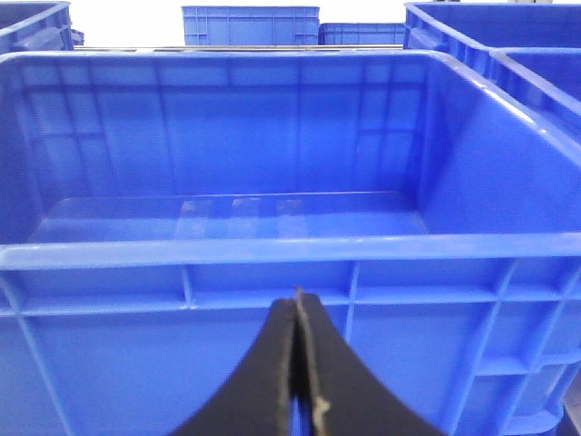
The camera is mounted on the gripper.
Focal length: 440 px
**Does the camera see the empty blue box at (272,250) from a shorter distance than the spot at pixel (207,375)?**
yes

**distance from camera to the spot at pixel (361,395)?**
3 inches

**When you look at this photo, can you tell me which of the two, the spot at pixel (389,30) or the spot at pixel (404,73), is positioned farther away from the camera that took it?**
the spot at pixel (389,30)

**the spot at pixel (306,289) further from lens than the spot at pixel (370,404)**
yes

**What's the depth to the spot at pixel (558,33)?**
26 inches

